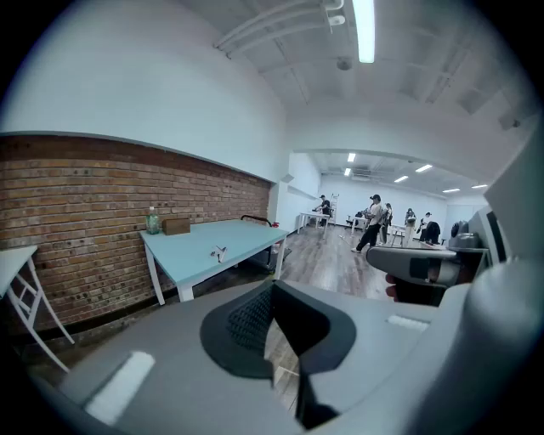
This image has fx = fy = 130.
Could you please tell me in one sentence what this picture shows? It is a wide-angle view from a gripper of a large indoor room with a light blue table by a brick wall and several people in the background.
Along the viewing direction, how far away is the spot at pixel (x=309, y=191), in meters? About 4.76 meters.
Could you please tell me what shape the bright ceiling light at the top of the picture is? It is a long, narrow rectangle.
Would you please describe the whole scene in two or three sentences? A spacious room has white upper walls, a stretch of brick wall on the left, and a wood-look floor. A light blue table stands by the bricks with a green bottle, a brown box and a small white item on it. Farther back, several people are standing around near white tables under bright ceiling lights.
